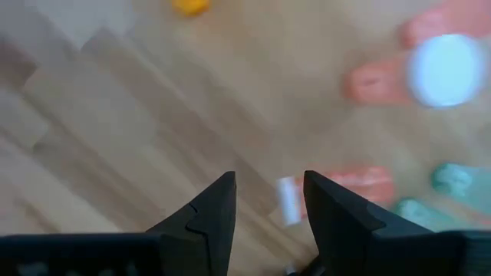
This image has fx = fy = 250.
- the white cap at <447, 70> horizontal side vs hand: right
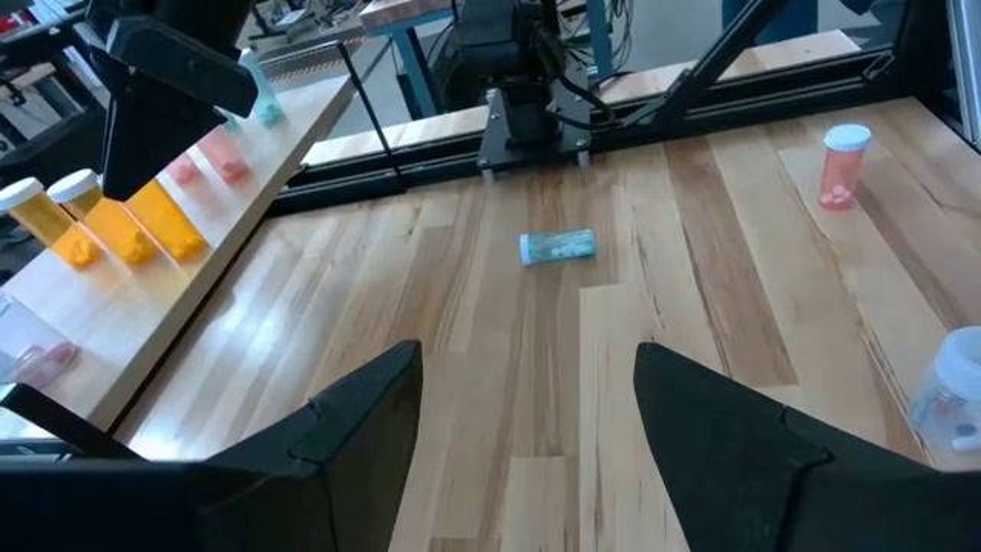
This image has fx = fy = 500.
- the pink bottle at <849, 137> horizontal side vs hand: right
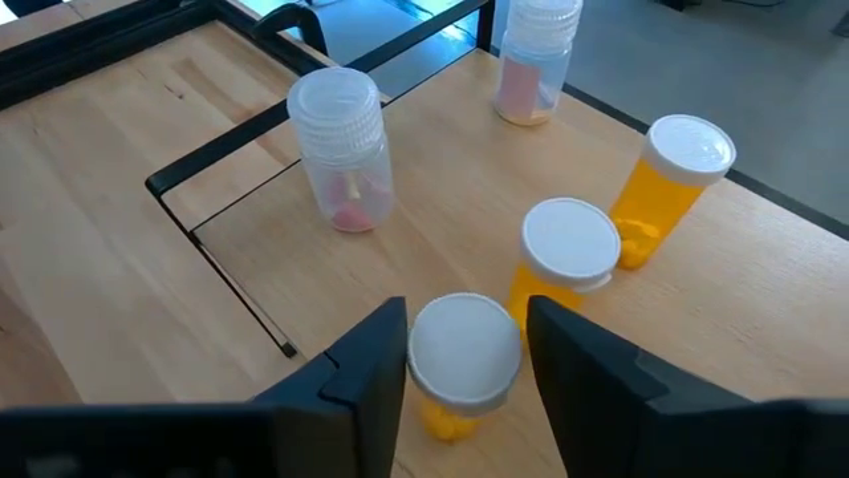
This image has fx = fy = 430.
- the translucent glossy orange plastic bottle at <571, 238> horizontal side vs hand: right
